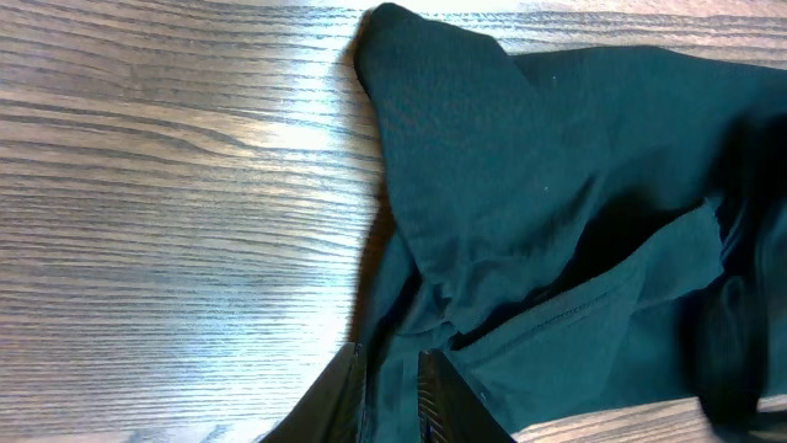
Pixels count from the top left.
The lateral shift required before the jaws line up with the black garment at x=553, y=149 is 76 mm right.
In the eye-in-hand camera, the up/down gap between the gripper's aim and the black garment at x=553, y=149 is 20 mm up.
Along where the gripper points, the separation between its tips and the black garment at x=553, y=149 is 114 mm.
